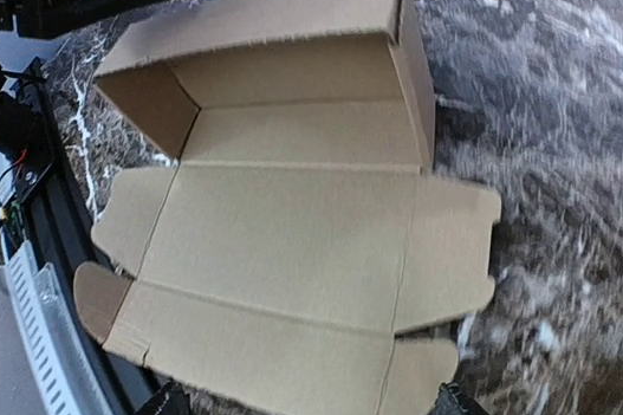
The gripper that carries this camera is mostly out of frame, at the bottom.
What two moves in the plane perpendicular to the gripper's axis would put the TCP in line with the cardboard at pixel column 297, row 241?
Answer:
left by 0.9 cm, down by 3.1 cm
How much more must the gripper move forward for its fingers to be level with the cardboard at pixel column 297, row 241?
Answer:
13.3 cm
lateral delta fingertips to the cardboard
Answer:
left by 0.9 cm
